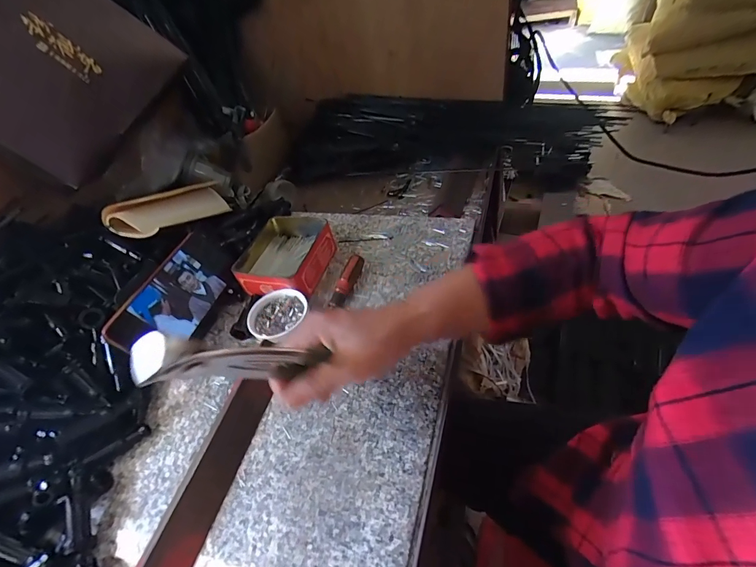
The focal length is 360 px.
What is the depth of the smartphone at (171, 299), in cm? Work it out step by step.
Edge pixels: (224, 247), (124, 352)
True span parallel to the image plane: about 17.5 cm
Span in pixels = sqrt((224 - 124)^2 + (352 - 247)^2) = 145 px
Distance = focal length * true span / span in pixels = 360 * 17.5 / 145 = 43.4 cm
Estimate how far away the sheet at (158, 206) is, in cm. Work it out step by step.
Edge pixels: (105, 226), (223, 199)
True span parallel to the image plane: about 19.0 cm
Span in pixels = sqrt((223 - 105)^2 + (226 - 199)^2) = 121 px
Distance = focal length * true span / span in pixels = 360 * 19.0 / 121 = 56.5 cm
